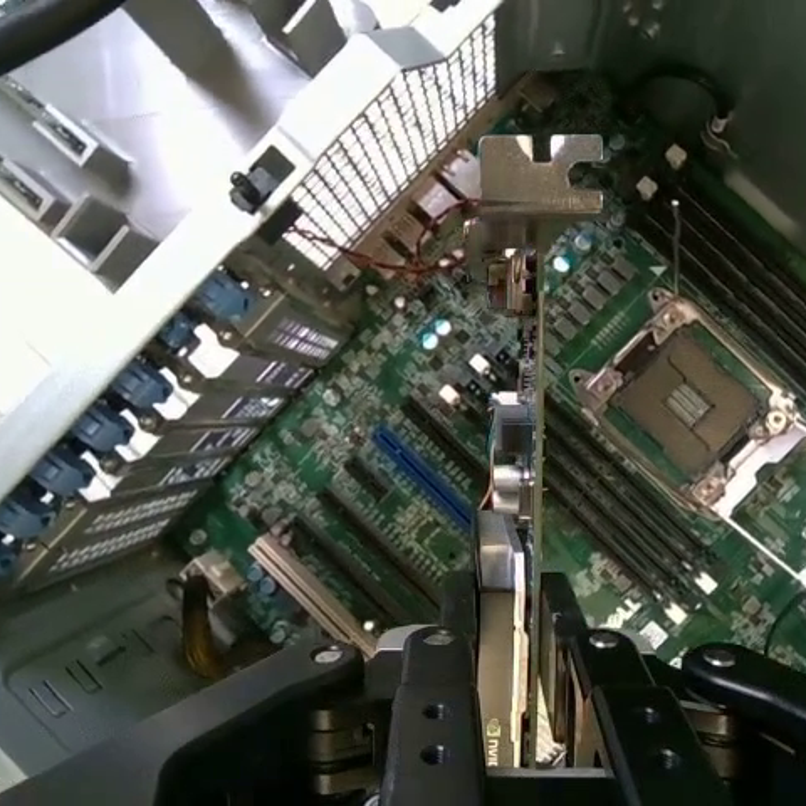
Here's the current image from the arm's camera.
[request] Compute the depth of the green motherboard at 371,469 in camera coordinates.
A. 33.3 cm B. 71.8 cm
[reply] A
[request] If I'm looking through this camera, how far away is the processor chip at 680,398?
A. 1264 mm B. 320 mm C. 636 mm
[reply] B
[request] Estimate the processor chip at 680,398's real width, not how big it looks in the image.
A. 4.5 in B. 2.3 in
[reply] B
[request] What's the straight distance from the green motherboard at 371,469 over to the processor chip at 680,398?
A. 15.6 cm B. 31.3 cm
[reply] A
